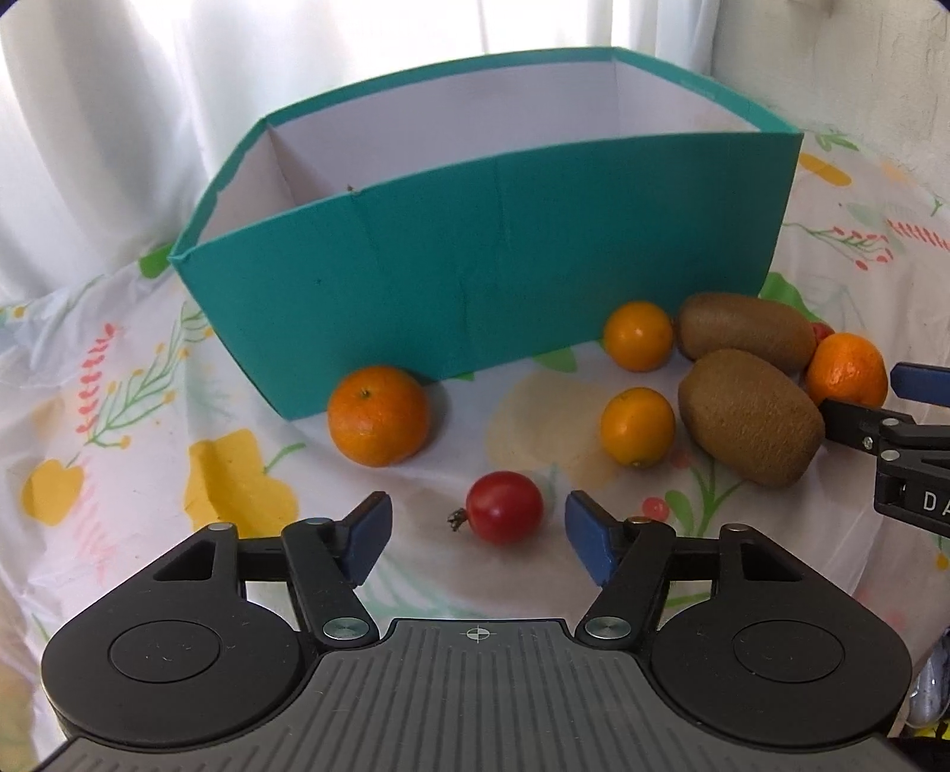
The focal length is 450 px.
If your backpack had only a little room left, which would be easier to squeeze in: the teal box at x=475, y=262 or the red cherry tomato at x=505, y=506? the red cherry tomato
If a camera held a short fixed distance away must tile images to capture a whole object, which of the teal box at x=475, y=262 or the red cherry tomato at x=505, y=506 would need fewer tiles? the red cherry tomato
